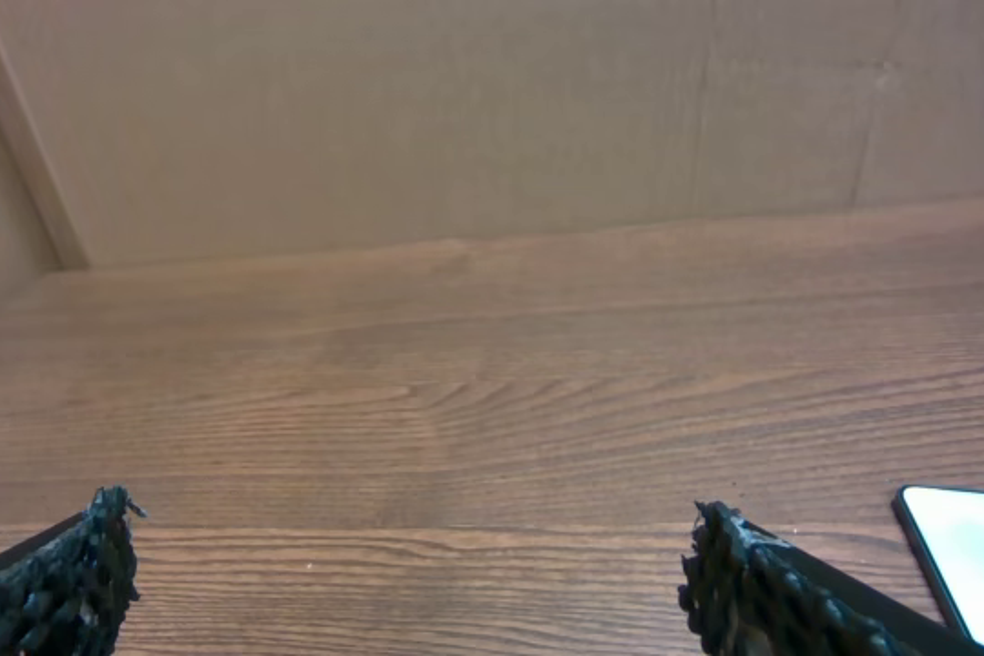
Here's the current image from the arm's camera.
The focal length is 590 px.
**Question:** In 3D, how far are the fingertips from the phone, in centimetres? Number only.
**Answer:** 29.4

